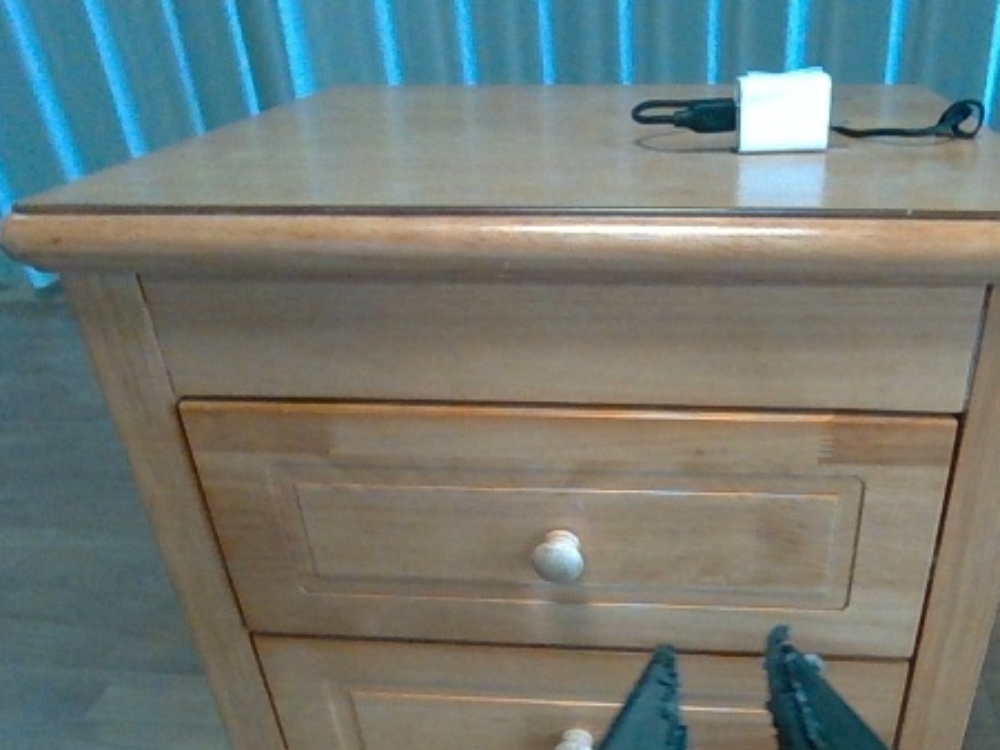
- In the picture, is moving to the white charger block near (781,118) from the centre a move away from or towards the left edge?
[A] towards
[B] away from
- [B] away from
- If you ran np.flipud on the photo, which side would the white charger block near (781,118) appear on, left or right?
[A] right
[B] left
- [A] right
